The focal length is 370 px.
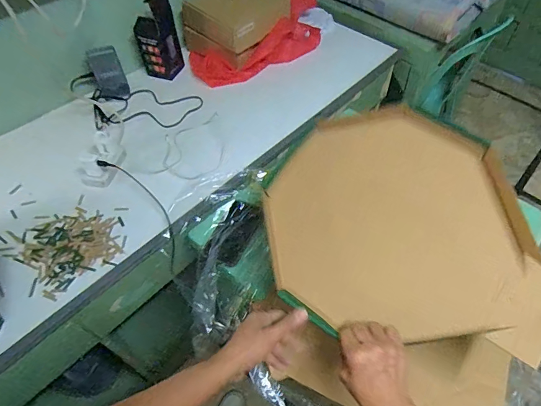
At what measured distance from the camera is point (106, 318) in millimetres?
833

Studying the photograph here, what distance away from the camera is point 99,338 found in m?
0.862

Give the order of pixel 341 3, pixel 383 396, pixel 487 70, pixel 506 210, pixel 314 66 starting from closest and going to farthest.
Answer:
pixel 383 396
pixel 506 210
pixel 314 66
pixel 341 3
pixel 487 70

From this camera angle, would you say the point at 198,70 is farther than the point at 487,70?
No

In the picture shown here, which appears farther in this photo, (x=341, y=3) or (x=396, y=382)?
(x=341, y=3)

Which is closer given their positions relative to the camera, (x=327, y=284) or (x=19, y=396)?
(x=327, y=284)

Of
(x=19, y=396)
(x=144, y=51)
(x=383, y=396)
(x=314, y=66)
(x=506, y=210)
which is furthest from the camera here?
(x=314, y=66)

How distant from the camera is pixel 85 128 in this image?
126.5 centimetres

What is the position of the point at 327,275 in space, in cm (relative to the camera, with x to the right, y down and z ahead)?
(9.6, 11.9, 59.9)

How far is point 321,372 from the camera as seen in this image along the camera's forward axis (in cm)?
63.0

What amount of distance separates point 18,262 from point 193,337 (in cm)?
39.4

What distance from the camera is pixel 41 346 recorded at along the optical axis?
73.6 cm

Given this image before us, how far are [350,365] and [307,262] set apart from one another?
0.627 ft

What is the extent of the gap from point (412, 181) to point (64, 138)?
108.5 cm

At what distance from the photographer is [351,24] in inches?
51.69

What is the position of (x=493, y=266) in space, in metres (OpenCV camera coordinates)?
(0.337, 0.096, 0.529)

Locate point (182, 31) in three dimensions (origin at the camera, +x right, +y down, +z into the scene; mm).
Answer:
(-260, -512, 1127)

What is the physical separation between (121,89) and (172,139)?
0.829ft

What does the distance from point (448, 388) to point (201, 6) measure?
113.3 centimetres

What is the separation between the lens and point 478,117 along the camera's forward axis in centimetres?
214.9

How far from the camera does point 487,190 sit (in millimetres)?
550

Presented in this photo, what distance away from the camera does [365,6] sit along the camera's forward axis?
4.303 ft

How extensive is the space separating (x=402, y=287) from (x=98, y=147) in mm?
755
